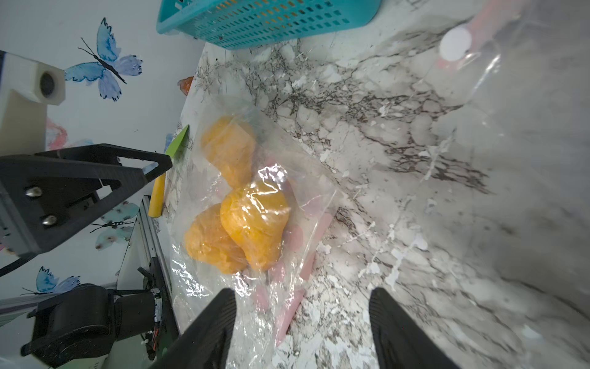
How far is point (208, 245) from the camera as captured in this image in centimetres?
21.8

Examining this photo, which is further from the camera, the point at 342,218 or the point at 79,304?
the point at 79,304

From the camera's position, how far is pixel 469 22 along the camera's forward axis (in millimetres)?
145

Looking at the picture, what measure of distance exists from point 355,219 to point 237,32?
26.2 cm

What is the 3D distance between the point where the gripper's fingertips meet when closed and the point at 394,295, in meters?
0.09

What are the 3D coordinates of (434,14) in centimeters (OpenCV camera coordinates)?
(10.8, -12.2, 16.0)

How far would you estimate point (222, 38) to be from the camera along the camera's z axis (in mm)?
299

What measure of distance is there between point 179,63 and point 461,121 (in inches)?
22.50

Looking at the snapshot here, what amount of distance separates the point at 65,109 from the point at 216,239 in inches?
18.50

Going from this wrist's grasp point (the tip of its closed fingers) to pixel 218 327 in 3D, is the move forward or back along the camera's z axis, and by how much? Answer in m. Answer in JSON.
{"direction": "back", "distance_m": 0.017}

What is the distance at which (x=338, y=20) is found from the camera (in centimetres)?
19.0

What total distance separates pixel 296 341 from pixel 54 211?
21.5cm

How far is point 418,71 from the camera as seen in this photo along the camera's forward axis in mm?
162

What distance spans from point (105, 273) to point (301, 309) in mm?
704

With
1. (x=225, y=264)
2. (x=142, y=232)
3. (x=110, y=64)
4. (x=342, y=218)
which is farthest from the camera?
(x=142, y=232)

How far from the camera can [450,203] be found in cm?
13.8

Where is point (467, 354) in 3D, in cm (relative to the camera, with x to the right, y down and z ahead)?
(10.2, 9.5, 12.2)

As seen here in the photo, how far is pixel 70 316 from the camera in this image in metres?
0.29

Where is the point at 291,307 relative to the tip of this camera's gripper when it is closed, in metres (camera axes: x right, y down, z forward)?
(-0.006, 0.065, 0.110)

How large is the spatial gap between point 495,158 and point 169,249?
0.49 m

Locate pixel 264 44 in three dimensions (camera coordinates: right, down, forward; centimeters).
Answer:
(-4.5, -18.5, 29.4)

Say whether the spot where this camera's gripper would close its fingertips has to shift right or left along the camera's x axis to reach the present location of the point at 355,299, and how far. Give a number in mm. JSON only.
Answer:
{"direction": "right", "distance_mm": 48}

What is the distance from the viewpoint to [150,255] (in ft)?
1.56

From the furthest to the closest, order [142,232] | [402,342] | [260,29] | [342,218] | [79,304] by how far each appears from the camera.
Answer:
[142,232], [79,304], [260,29], [342,218], [402,342]

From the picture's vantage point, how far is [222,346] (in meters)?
0.08

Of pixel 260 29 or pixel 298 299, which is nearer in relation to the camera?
pixel 298 299
